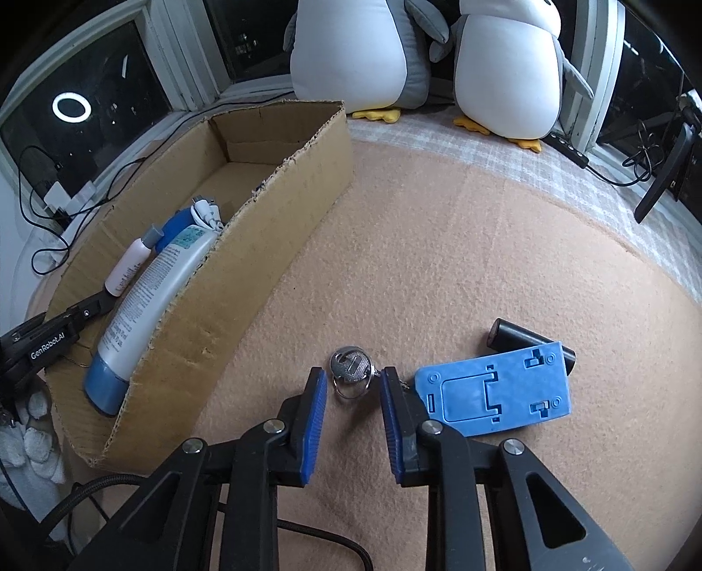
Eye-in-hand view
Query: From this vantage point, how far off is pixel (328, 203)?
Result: 178 millimetres.
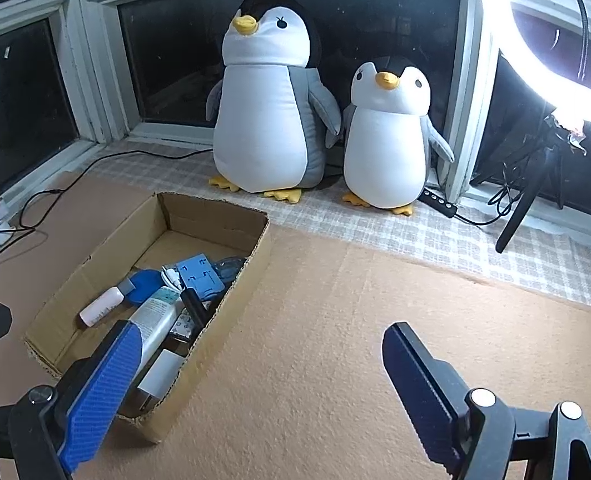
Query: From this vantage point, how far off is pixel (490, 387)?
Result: 287 millimetres.
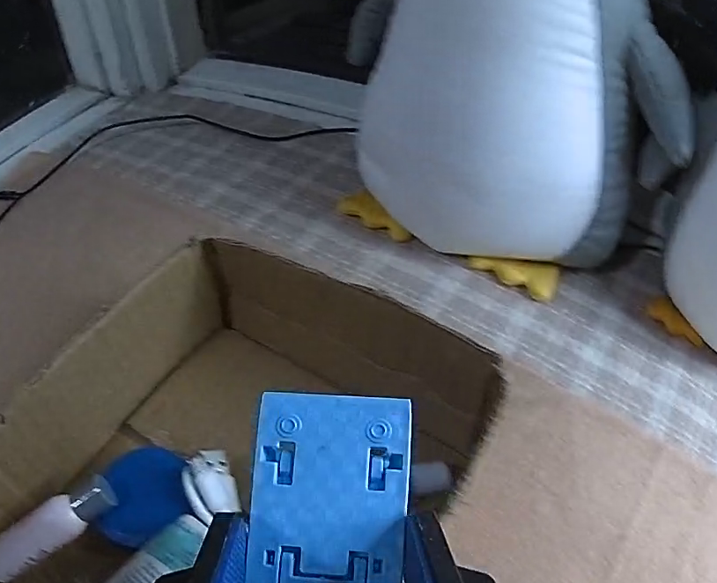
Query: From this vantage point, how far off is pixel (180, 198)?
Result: 403 millimetres.
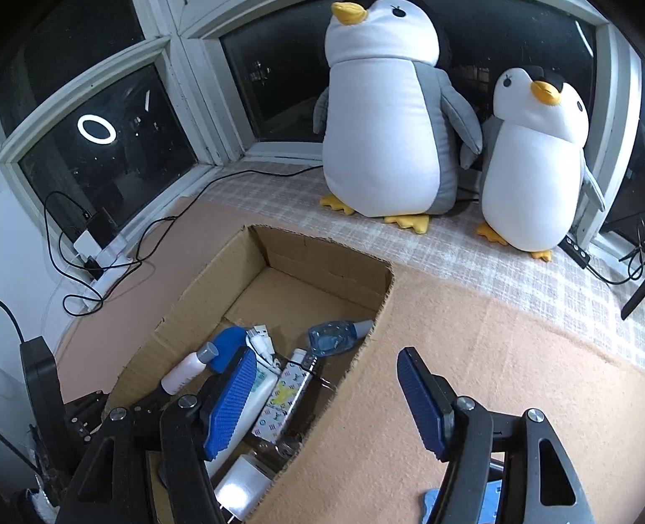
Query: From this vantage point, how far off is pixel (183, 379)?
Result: 201 millimetres.
